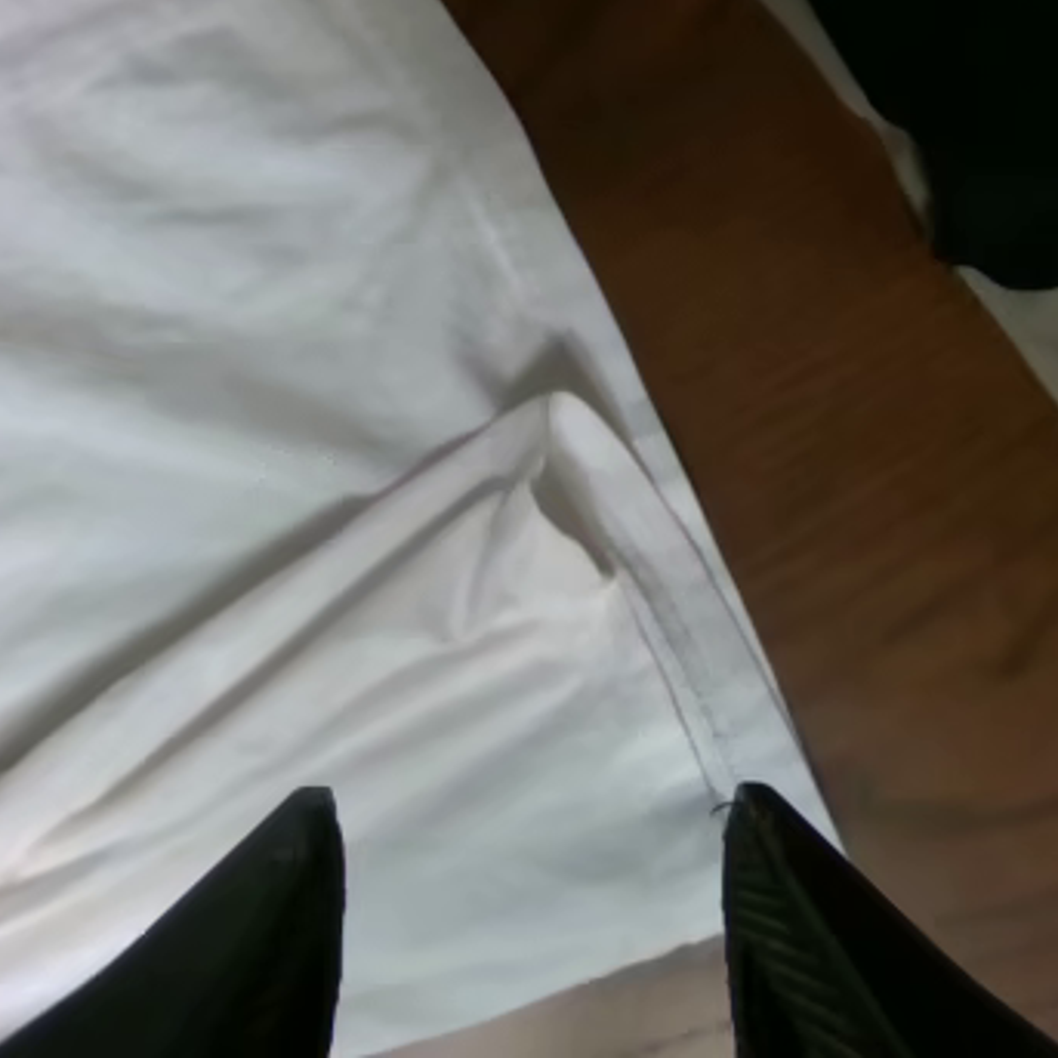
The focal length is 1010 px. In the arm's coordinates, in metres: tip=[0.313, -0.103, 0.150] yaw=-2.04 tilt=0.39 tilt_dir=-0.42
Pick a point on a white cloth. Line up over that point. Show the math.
White cloth: at (63, 297)
Spot straight below the gripper: (546, 611)
Offset right in the image ≈ -0.122 m
Offset up in the image ≈ 0.079 m
Image right, in the arm's axes = (cos(yaw), sin(yaw)) = (cos(-2.04), sin(-2.04)) = (-0.452, -0.892)
Image up, in the arm's axes = (-sin(yaw), cos(yaw)) = (0.892, -0.452)
Move = offset right * image right + offset up * image up = -0.122 * (-0.452, -0.892) + 0.079 * (0.892, -0.452) = (0.126, 0.073) m
New position = tip + move = (0.313, -0.103) + (0.126, 0.073) = (0.439, -0.030) m
Distance to move = sqrt(0.126^2 + 0.073^2) = 0.146 m
Already lined up (within 0.02 m)? 0.146 >= 0.02, so no
